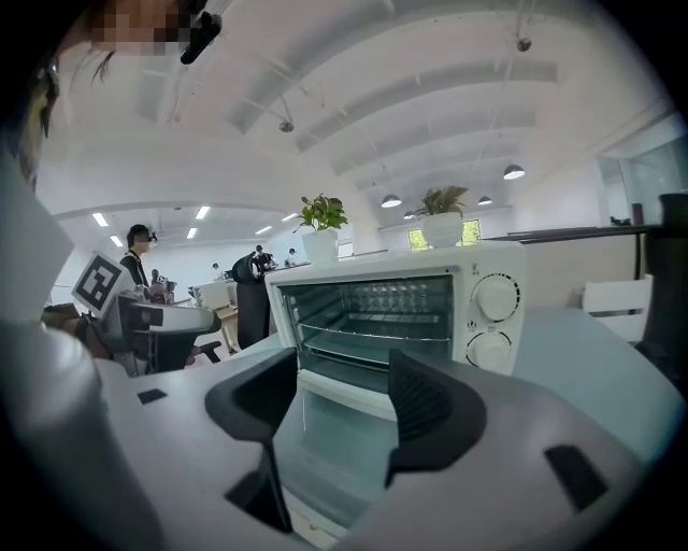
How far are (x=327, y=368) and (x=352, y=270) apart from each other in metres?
0.252

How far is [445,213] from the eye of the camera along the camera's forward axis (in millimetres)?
185

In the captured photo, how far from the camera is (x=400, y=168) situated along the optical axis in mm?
3755

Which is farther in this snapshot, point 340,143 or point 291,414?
point 340,143

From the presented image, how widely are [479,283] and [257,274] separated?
0.885 meters

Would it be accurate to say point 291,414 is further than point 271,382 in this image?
Yes

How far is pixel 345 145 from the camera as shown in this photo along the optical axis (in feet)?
10.106

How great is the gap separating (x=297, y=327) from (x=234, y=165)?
332.0 centimetres

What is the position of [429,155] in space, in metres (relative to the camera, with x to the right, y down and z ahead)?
(2.054, -2.897, 3.210)

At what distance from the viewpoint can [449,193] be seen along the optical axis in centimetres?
17.8

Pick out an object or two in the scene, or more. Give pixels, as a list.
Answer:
- wire rack [377,331]
- darker flat shelf [361,356]

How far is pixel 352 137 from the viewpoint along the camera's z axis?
2.847 m

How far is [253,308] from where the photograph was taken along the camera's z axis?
0.794m

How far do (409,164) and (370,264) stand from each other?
468.3 cm

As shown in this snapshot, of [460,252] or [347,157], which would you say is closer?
[460,252]

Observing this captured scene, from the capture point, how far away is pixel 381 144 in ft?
10.088

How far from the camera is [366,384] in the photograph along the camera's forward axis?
0.887ft

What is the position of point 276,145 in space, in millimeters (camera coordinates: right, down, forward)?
(-1414, -2609, 2664)
